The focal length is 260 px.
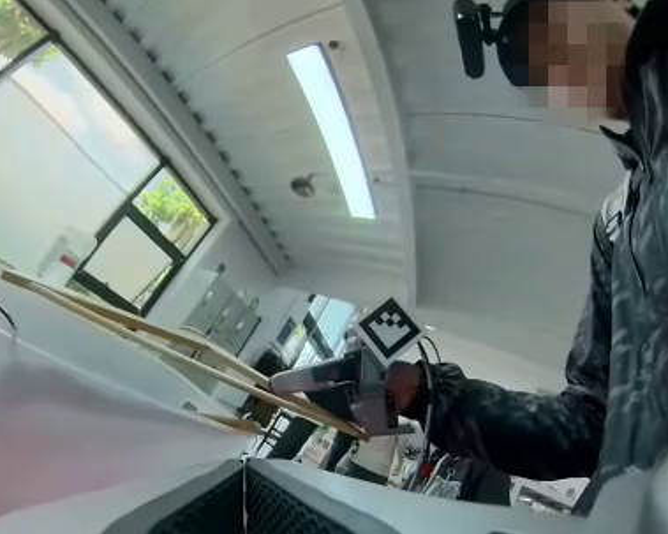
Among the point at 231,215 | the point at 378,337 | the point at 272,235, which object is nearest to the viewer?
the point at 378,337

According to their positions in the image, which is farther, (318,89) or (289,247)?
(289,247)

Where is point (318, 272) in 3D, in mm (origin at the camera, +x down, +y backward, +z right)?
(63, -3388, -194)

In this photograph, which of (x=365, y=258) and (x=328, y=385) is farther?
(x=365, y=258)

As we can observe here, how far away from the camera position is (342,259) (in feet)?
10.477

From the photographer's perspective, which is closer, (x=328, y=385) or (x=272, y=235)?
(x=328, y=385)

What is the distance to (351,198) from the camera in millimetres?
1859

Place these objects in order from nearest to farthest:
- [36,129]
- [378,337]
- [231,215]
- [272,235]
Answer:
[378,337]
[36,129]
[231,215]
[272,235]

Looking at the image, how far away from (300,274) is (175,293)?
1634 millimetres

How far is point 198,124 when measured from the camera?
2241 millimetres

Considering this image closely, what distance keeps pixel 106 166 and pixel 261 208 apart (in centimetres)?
170.2

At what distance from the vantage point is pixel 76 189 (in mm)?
1665

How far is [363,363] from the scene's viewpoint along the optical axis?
0.962 ft

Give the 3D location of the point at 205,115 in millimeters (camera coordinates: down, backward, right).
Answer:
(-1442, -2130, -1055)

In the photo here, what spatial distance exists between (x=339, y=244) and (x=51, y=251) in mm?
2675

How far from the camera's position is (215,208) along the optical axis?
2769mm

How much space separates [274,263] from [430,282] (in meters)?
1.862

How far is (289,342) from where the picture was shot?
3613mm

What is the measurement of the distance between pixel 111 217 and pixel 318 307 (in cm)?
294.5

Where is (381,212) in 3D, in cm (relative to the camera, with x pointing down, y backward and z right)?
(-47.1, -240.0, 41.4)

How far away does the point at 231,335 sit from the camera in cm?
257.6

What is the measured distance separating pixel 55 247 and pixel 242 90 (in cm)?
185.3

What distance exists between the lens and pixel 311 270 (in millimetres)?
3449
